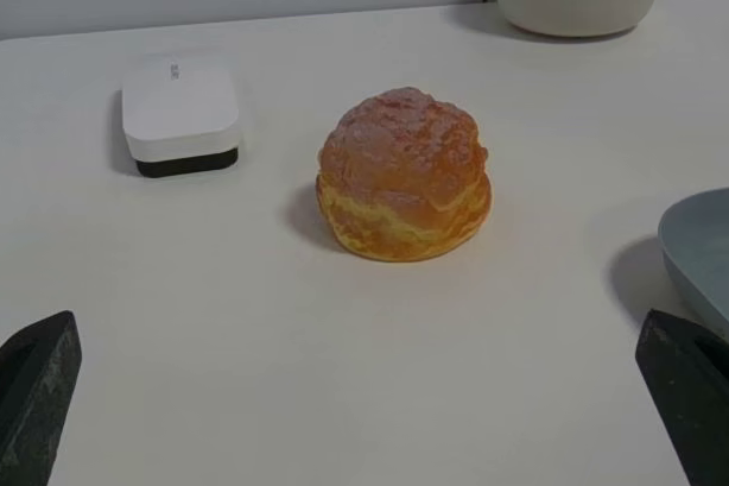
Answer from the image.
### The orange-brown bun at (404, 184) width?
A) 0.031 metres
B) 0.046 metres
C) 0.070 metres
C) 0.070 metres

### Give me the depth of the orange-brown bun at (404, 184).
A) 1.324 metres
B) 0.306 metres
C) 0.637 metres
B) 0.306 metres

